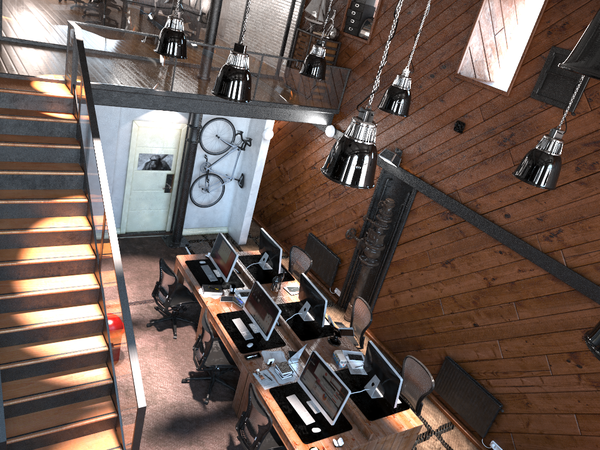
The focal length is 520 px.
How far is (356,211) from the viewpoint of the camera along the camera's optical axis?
9.12 metres

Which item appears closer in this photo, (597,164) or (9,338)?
(9,338)

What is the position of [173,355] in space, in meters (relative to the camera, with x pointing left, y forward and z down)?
(1.78, 7.33, 1.85)

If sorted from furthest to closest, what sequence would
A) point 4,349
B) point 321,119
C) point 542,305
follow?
point 321,119, point 542,305, point 4,349

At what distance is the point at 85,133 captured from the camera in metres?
6.02

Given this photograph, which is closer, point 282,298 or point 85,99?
point 85,99

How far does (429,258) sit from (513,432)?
8.47 ft

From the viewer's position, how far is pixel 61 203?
5.88m

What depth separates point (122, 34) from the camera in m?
6.83

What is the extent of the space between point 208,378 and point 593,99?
5792 millimetres

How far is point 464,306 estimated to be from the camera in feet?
24.1

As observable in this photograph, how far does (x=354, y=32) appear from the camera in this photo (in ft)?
29.5

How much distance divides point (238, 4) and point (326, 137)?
9.39 feet

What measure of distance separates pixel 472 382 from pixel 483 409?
0.36 metres

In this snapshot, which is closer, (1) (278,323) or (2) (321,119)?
(1) (278,323)

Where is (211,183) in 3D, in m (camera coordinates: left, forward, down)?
(1.76, 10.30, -0.83)

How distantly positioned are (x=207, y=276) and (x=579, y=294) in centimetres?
504

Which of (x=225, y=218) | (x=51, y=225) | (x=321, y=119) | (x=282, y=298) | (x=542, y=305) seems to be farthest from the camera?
(x=225, y=218)

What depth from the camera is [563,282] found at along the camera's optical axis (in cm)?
611

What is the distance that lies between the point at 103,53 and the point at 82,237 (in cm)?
256

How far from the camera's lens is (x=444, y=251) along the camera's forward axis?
758 cm

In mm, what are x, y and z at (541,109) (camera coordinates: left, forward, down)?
(-2922, 6297, -1402)

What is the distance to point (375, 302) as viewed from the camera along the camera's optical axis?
8.81 metres
